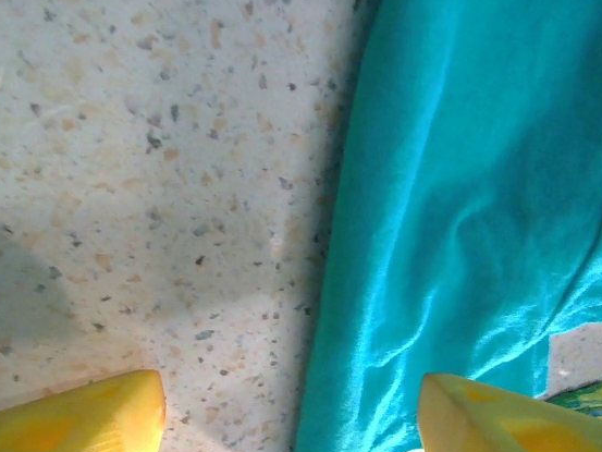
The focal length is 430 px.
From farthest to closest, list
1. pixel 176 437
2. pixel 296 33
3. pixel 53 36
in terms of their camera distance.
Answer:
pixel 176 437 > pixel 296 33 > pixel 53 36

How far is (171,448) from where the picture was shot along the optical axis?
0.107m

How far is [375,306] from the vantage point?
114 mm

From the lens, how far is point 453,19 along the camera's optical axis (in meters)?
0.089

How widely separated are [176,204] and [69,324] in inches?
1.27

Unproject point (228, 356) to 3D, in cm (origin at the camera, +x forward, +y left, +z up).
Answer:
(10.6, 1.9, -3.3)

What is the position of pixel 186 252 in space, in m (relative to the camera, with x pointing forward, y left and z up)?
(0.090, 0.025, -0.006)

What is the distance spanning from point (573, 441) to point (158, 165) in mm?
85

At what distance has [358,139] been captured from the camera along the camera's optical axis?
9.2 cm

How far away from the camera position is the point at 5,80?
0.209 ft

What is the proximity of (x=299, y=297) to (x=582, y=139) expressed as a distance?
0.286ft

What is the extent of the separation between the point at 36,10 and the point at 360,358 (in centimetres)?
10.0

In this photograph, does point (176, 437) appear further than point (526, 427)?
Yes

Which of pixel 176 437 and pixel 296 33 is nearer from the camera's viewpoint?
pixel 296 33

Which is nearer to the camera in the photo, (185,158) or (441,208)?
(185,158)

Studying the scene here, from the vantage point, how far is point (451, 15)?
0.088m

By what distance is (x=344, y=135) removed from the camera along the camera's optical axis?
10.2cm

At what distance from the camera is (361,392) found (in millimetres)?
123

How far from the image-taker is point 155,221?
0.084 m

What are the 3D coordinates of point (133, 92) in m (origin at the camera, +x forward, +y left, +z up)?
(0.074, 0.030, 0.024)

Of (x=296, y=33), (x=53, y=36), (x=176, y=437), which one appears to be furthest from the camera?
(x=176, y=437)

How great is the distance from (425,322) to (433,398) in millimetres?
44
